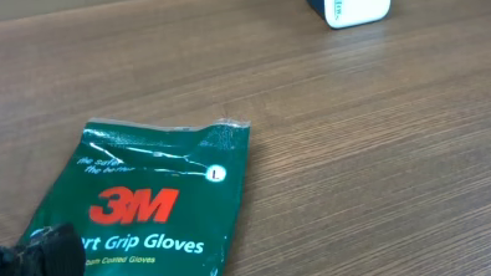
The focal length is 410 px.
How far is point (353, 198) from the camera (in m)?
0.291
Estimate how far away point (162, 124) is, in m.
0.356
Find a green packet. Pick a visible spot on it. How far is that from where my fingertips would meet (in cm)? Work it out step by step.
Where the fingertips would meet: at (290, 243), depth ≈ 9.5 cm
Green packet: at (147, 188), depth ≈ 28.0 cm
Ahead = object depth − fingertip depth = 28.0 − 9.5 = 18.5 cm
Right of the fingertips ≈ -10.1 cm
Down from the fingertips ≈ 2.7 cm
Total distance = √(ahead² + right² + down²) = √(18.5² + (-10.1)² + 2.7²) = 21.2 cm
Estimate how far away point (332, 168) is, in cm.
31.3
